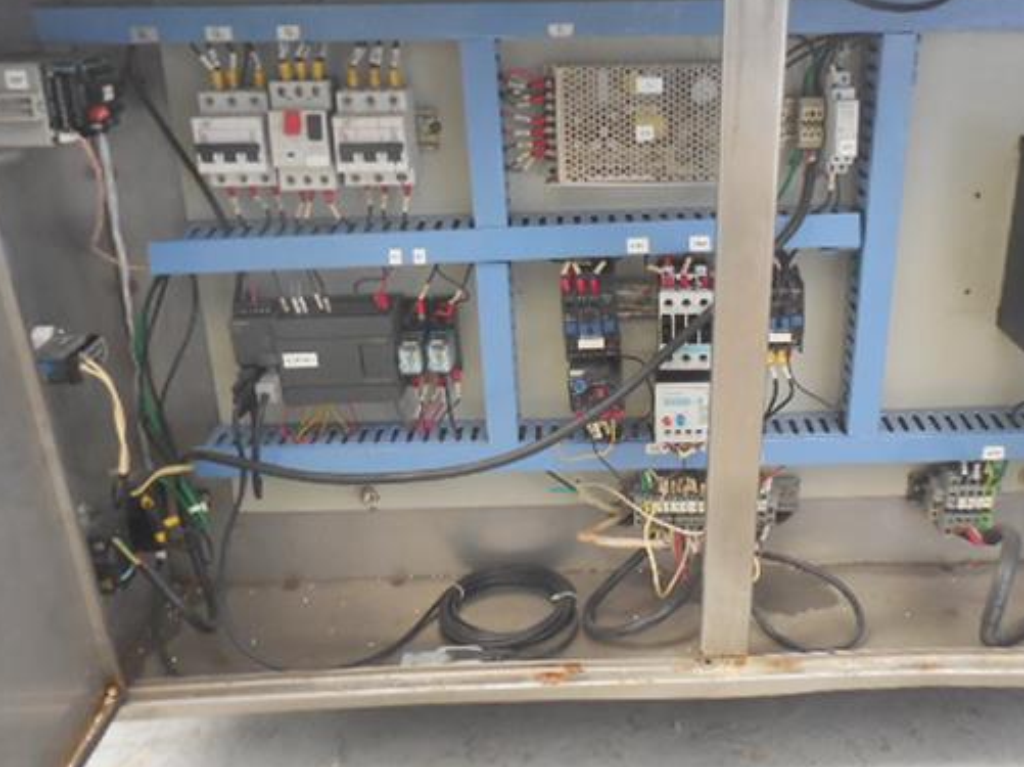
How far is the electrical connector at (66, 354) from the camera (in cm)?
66.2
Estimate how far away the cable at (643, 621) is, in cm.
87.2
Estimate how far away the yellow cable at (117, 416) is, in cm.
69.1
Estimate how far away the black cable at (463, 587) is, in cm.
84.4
